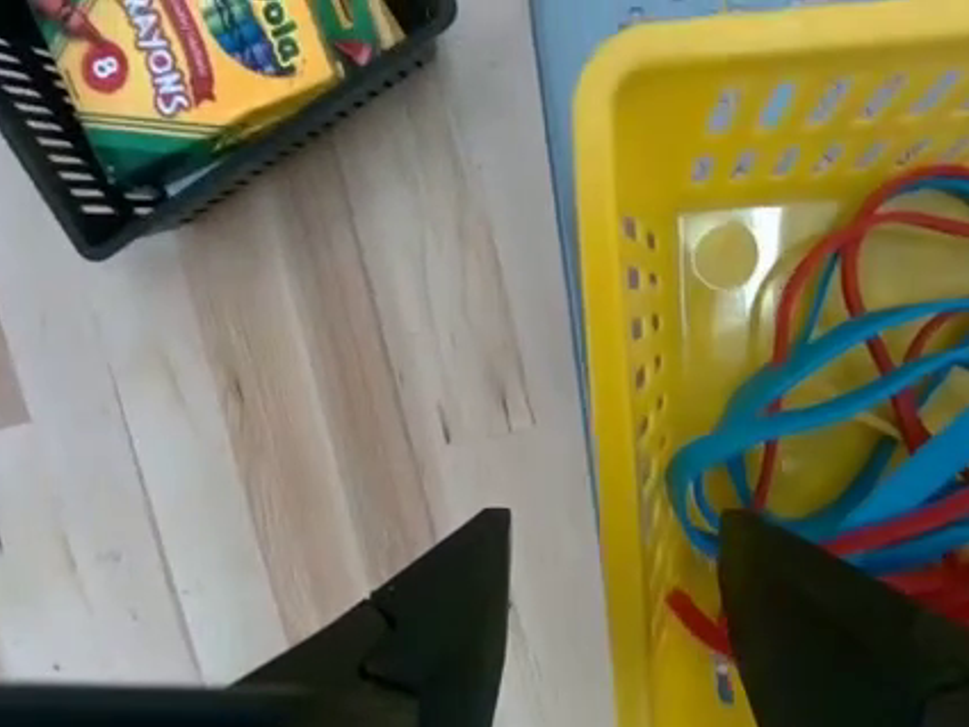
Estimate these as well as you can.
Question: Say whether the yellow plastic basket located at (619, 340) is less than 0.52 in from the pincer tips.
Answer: Nope

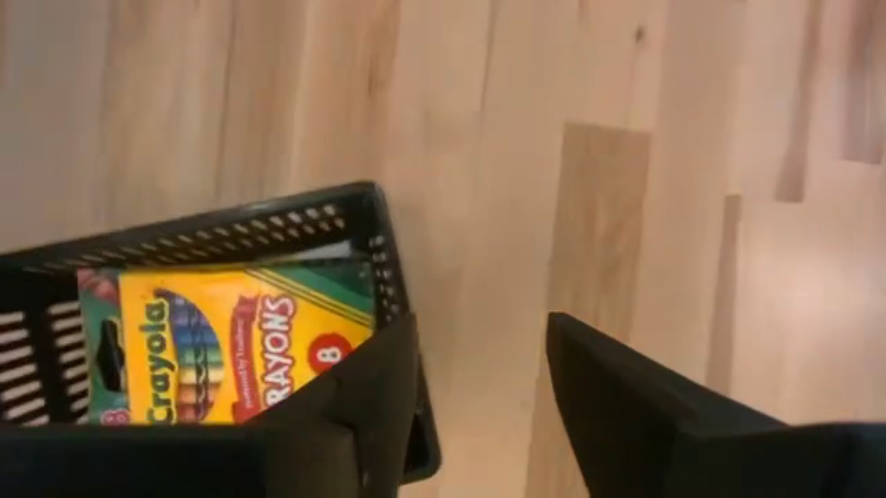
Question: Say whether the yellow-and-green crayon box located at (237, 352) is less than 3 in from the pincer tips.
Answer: Nope

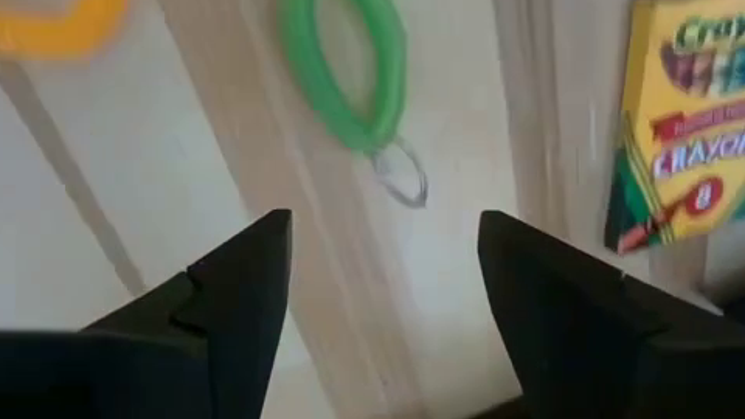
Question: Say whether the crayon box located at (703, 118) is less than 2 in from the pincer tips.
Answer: Nope

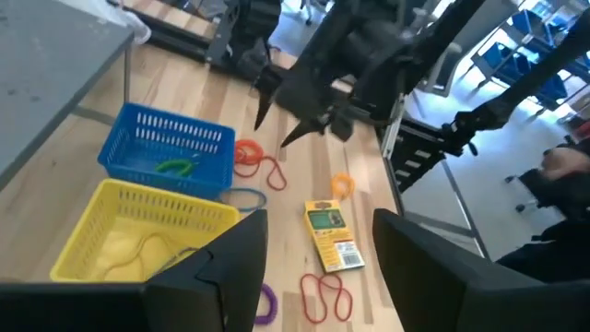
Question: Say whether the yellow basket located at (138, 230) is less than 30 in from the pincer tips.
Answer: Yep

